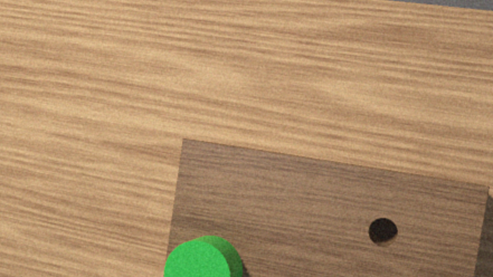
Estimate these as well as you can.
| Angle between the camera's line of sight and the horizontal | 72 degrees |
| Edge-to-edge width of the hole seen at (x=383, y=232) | 1.5 centimeters |
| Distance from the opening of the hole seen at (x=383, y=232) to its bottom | 2.6 centimeters |
